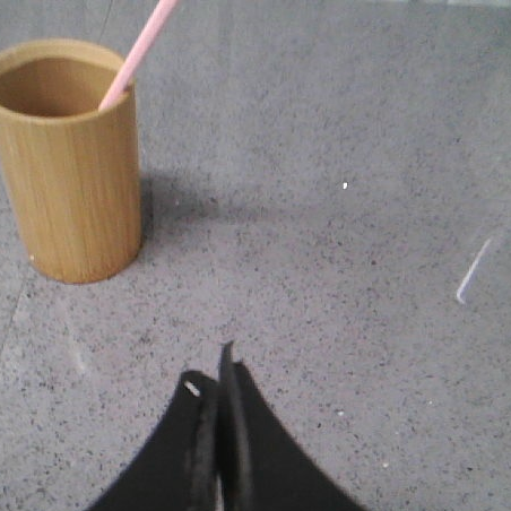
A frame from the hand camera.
Query: the tan bamboo holder at 67,153 broader than 40 mm
Write 1 for yes and 0 for no.
Result: 1
Query: What's the range from the camera to the tan bamboo holder at 67,153?
Result: 287 mm.
Query: wondering how long the tan bamboo holder at 67,153 is
Result: 146 mm.
